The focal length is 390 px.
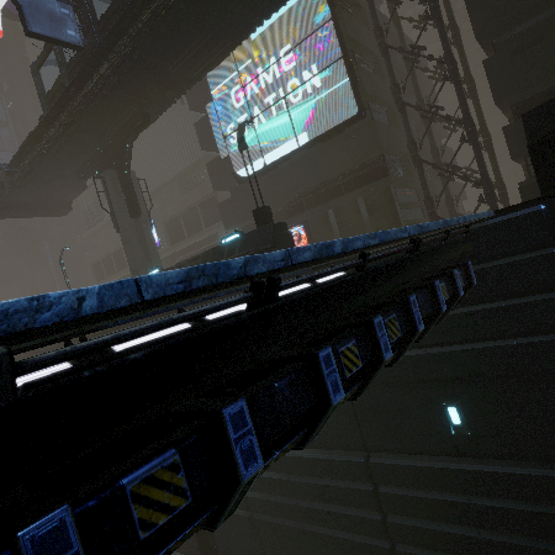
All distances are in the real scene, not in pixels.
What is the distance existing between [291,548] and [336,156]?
19.2 m

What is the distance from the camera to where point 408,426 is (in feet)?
38.0

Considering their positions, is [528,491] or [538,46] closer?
[528,491]

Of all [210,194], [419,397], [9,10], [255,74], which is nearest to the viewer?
[419,397]

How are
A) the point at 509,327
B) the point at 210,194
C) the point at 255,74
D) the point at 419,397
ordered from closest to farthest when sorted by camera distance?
the point at 509,327 → the point at 419,397 → the point at 255,74 → the point at 210,194

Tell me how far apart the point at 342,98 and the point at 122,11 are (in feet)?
37.4

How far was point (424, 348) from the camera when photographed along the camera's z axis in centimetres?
1097

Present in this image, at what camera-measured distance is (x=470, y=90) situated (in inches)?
906

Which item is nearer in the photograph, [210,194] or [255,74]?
[255,74]

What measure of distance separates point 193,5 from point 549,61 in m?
14.3

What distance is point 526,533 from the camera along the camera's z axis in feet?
33.1

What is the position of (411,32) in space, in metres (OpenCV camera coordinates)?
(18.75, -34.99, 60.30)

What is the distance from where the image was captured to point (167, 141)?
36709 mm

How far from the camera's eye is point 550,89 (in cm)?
1845

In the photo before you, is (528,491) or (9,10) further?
(9,10)

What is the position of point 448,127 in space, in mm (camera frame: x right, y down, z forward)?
(9556, -8484, 23904)

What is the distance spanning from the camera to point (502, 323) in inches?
382

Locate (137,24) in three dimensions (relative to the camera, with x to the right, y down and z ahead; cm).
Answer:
(-577, -1029, 1605)

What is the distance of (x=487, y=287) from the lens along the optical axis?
9.75m

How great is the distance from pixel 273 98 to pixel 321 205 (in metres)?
7.10

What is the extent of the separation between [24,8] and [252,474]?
20.4m

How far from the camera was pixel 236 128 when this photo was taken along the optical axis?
26.1 metres

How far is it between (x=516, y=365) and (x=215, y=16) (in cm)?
1664
